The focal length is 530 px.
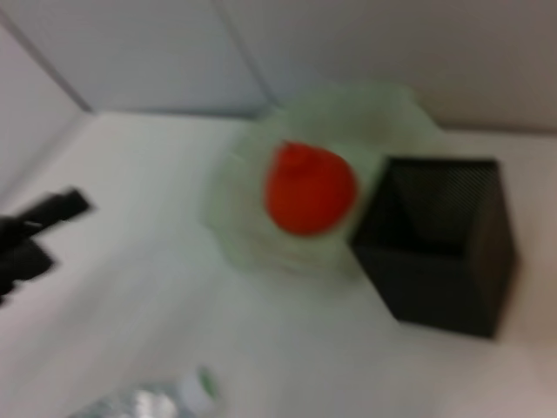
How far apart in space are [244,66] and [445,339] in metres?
0.373

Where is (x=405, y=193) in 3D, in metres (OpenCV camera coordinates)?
(0.084, -0.011, 0.366)

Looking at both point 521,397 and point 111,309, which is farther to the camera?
point 111,309

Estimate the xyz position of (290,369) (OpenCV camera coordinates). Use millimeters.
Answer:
(5, 122, 406)

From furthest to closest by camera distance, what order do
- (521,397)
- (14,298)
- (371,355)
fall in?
(14,298), (371,355), (521,397)

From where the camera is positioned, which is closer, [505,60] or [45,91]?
[505,60]

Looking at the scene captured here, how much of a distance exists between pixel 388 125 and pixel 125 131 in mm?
463

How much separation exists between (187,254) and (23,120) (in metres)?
0.435

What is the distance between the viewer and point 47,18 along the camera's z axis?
0.726 meters

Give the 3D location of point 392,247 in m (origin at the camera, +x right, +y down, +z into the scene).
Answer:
(0.075, 0.026, 0.366)

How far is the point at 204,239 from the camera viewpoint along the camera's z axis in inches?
21.75

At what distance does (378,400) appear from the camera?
1.185ft

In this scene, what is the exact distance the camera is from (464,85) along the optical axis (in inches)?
17.98

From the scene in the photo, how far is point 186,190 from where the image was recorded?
62.9 cm

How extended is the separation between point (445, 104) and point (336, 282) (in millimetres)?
194

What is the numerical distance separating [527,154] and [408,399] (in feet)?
0.741

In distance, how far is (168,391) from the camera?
0.444 metres

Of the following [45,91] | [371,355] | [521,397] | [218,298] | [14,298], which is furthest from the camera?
[45,91]

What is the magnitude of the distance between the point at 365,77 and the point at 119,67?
38.6cm

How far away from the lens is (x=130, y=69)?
724 mm

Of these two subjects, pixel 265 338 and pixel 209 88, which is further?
pixel 209 88

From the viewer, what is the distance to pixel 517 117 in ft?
1.490

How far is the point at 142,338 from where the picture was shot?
0.499 metres
